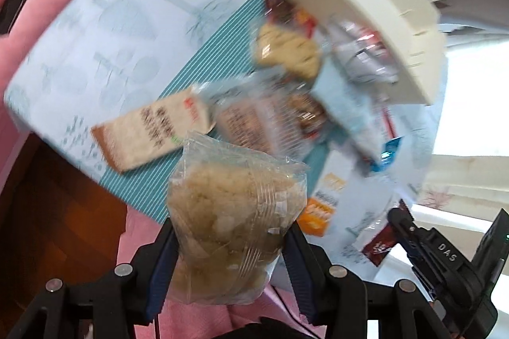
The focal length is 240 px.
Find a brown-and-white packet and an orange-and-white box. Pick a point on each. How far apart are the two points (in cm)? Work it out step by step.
Brown-and-white packet: pixel (154, 132), depth: about 25.8 cm
Orange-and-white box: pixel (324, 203), depth: about 30.6 cm
Gap across the image: about 22.8 cm
Depth gap = 30.6 - 25.8 = 4.8 cm
Straight-line distance = sqrt(gap across the image^2 + depth gap^2) = sqrt(22.8^2 + 4.8^2) = 23.3 cm
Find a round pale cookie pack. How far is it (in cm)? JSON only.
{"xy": [288, 51], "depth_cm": 27.4}
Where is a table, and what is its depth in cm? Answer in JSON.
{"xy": [78, 61], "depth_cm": 24.4}
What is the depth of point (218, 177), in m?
0.095
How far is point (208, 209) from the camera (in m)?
0.095
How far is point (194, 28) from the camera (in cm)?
27.5
